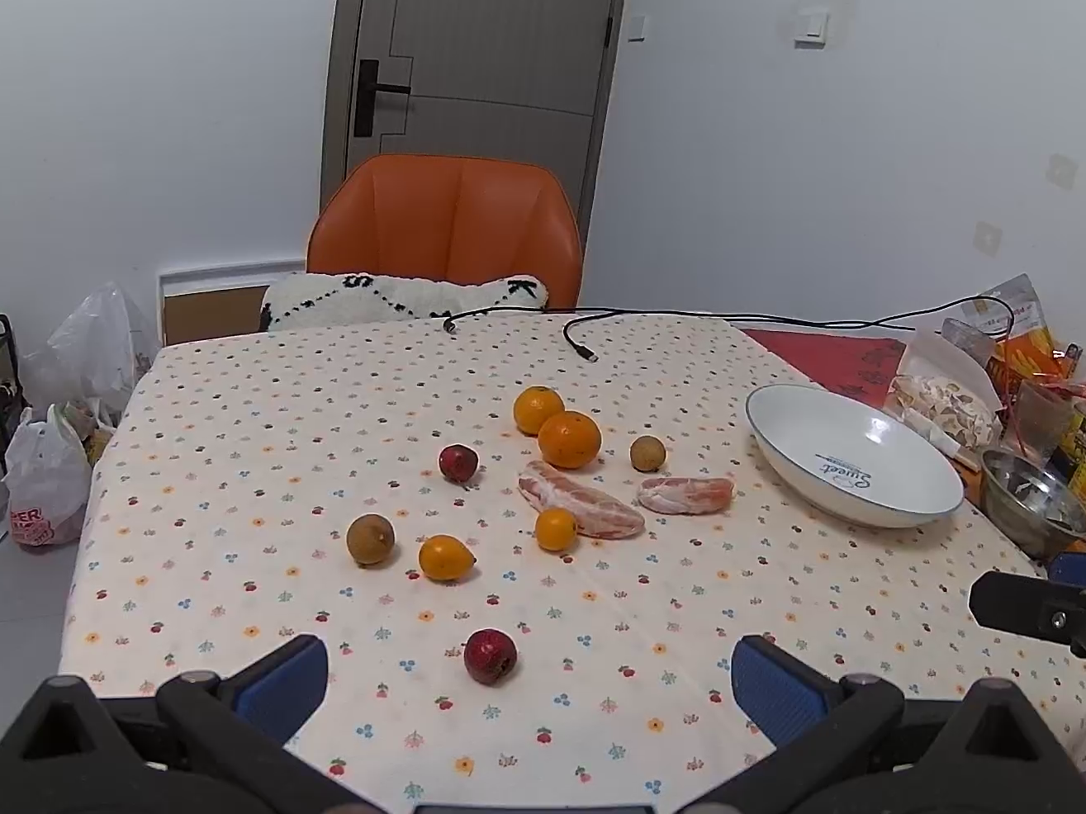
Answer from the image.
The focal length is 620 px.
Towing the red fruit at [490, 653] and the small orange fruit at [568, 437] away from the lens together, is the small orange fruit at [568, 437] the trailing one?
Answer:
No.
If you ran a tape measure from the lens to each object, which of the small orange fruit at [568, 437] or the red fruit at [490, 653] would give the larger reading?
Answer:
The small orange fruit.
Which side of centre would the metal bowl at [1050, 504] appear on in a copy of this photo wrongly mirrored left-to-right twice, right or left?
Answer:
Right.
Suppose another picture is butted against this photo's left edge. Is the metal bowl at [1050, 504] nearer that shared border than the opposite edge?
Answer:
No.
